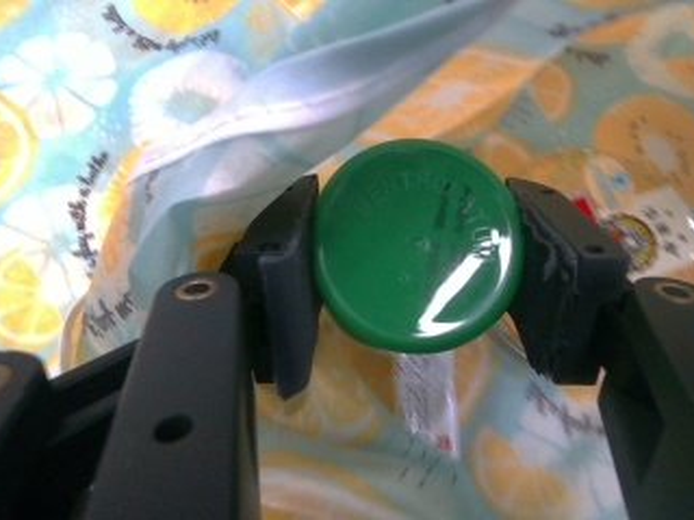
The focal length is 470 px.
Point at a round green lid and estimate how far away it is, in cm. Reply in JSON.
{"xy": [419, 243], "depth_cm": 8.0}
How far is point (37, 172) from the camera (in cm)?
16.1
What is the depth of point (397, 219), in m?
0.080
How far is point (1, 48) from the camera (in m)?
0.171
